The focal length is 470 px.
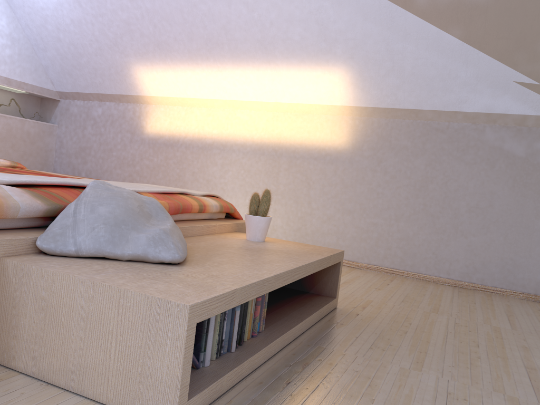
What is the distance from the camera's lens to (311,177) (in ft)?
13.1

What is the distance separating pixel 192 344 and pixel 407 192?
9.50 feet

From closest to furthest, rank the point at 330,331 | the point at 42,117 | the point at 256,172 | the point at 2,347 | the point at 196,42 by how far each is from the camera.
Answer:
the point at 2,347, the point at 330,331, the point at 196,42, the point at 256,172, the point at 42,117

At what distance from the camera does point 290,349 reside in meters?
1.75

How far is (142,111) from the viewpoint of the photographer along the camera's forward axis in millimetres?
4707

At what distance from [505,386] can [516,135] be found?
7.54 ft

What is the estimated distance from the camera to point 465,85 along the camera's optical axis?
3335 mm

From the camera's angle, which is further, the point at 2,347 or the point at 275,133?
the point at 275,133

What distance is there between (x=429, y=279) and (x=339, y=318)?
160cm

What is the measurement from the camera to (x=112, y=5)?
13.1 ft

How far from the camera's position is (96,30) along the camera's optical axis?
4270mm

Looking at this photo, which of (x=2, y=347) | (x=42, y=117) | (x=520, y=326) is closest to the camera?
(x=2, y=347)

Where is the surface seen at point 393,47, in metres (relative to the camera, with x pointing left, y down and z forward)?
(-0.88, -1.11, 3.34)

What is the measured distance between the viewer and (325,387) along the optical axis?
4.80 ft

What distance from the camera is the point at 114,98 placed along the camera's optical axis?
4804 millimetres

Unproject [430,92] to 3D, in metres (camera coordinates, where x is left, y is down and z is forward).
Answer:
(-1.19, -0.82, 3.47)

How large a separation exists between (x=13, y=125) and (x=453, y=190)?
416 cm

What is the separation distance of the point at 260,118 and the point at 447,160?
163 cm

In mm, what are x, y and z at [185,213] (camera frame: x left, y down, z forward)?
(436, 56, 2425)

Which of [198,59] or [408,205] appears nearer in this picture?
[408,205]

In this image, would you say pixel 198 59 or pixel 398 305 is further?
pixel 198 59

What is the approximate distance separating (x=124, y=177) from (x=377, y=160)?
101 inches

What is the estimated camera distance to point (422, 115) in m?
3.62
